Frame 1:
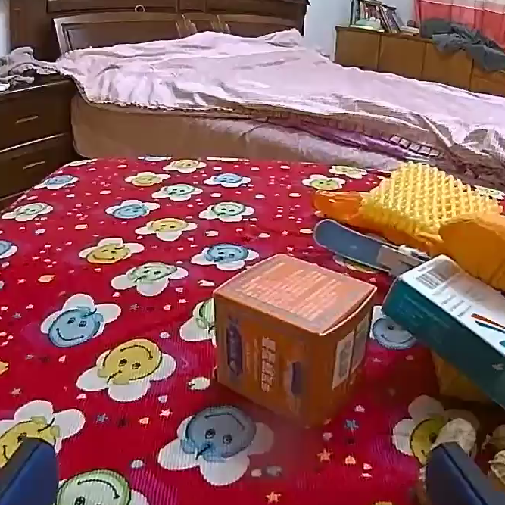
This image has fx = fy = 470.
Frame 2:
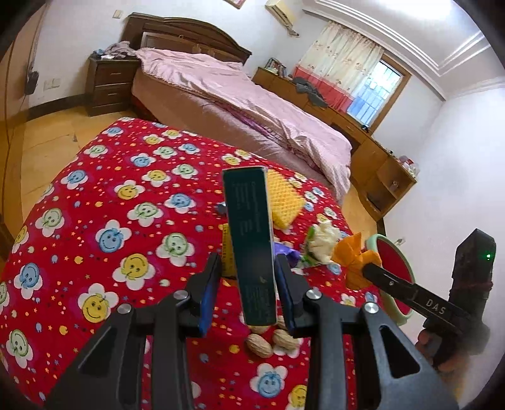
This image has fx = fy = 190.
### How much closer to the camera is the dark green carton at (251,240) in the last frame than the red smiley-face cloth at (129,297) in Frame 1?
5.9 inches

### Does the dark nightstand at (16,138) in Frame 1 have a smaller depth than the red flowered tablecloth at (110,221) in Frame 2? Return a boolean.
false

